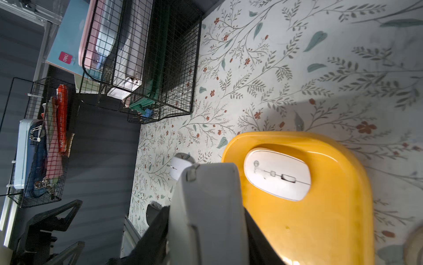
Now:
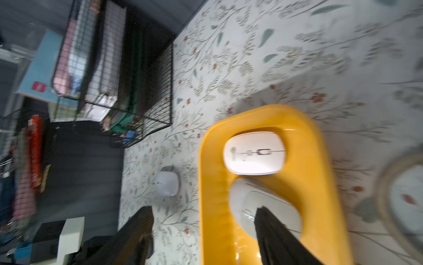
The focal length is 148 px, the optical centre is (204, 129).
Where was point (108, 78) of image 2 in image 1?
[135, 61]
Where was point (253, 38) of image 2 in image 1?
[299, 38]
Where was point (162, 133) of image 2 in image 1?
[180, 119]
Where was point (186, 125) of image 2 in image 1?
[207, 118]
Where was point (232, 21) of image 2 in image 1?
[277, 12]
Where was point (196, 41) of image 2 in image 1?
[229, 26]
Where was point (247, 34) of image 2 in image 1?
[292, 32]
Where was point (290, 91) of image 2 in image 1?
[332, 111]
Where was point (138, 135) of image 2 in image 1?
[155, 115]
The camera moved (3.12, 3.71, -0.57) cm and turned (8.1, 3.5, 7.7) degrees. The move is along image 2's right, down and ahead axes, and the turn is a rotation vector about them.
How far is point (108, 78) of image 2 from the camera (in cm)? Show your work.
Match in image 1: (135, 61)
Lens distortion: small, but non-square pixels can throw off triangulation
Estimated depth ~ 33.2 cm
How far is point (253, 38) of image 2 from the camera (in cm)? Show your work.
Match in image 1: (299, 38)
Lens distortion: small, but non-square pixels can throw off triangulation
Estimated depth ~ 27.2 cm
